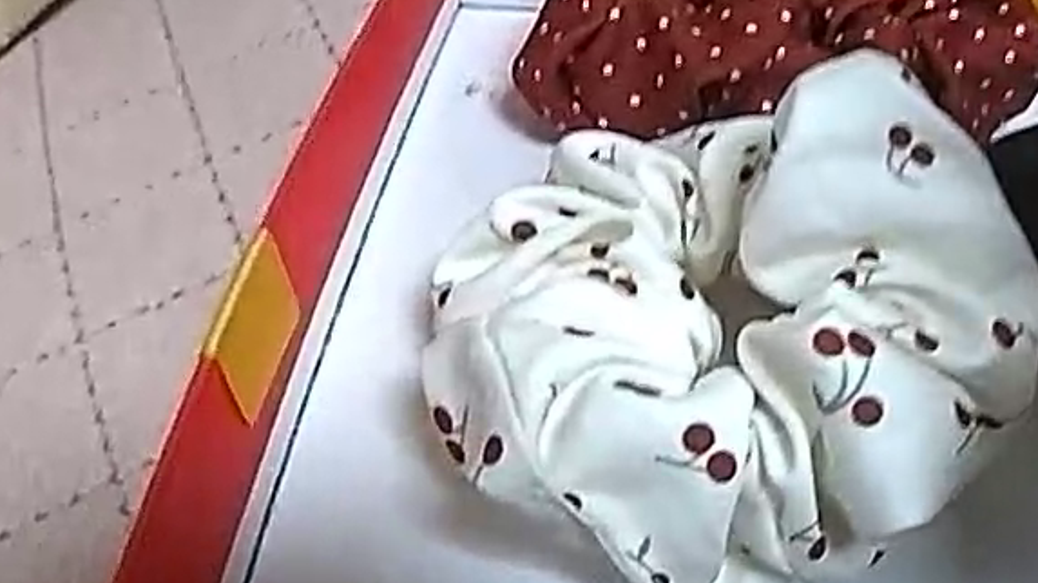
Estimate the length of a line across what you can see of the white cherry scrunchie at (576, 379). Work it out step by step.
Physical size ≈ 8.2 cm
Opposite edges: (437, 436), (1036, 264)
Size in pixels = √((1036 - 437)² + (436 - 264)²) = 623 px
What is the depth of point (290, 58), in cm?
23.6
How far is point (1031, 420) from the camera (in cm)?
16.9
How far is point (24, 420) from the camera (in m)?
0.174
